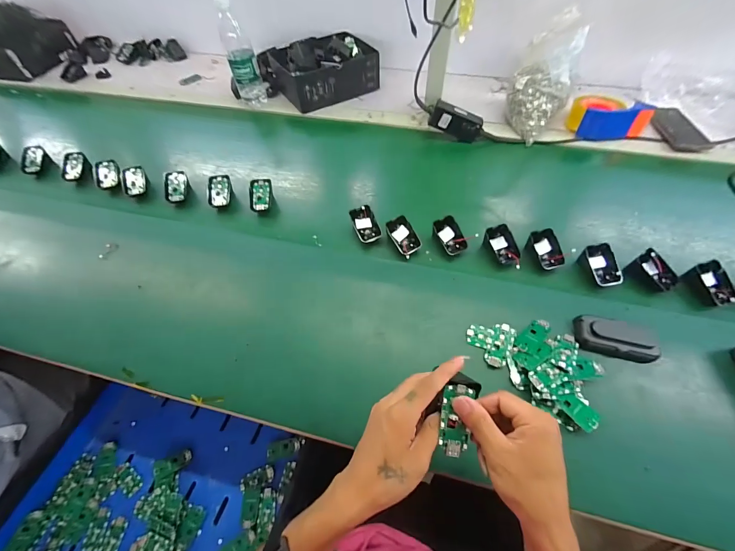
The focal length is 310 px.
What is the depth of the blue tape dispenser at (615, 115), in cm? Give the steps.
Edges: (567, 115), (648, 124)
Actual span ≈ 18.2 cm
Apparent span = √((648 - 567)² + (124 - 115)²) = 81 px
Distance = focal length × actual span / apparent span = 310 × 18.2 / 81 = 69.7 cm
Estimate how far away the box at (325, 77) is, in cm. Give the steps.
Edges: (275, 85), (379, 54)
Actual span ≈ 29.1 cm
Apparent span = √((379 - 275)² + (85 - 54)²) = 109 px
Distance = focal length × actual span / apparent span = 310 × 29.1 / 109 = 82.8 cm
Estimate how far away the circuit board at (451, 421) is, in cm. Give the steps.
Edges: (461, 384), (450, 457)
Actual span ≈ 7.2 cm
Apparent span = √((461 - 450)² + (457 - 384)²) = 74 px
Distance = focal length × actual span / apparent span = 310 × 7.2 / 74 = 30.2 cm
